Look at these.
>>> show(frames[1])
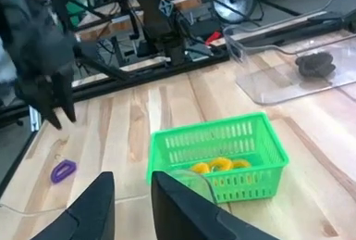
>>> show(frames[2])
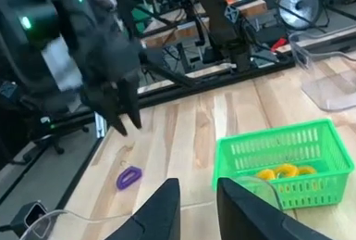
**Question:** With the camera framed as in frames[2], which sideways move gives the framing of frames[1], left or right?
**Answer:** right

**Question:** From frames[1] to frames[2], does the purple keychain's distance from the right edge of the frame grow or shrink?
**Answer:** shrink

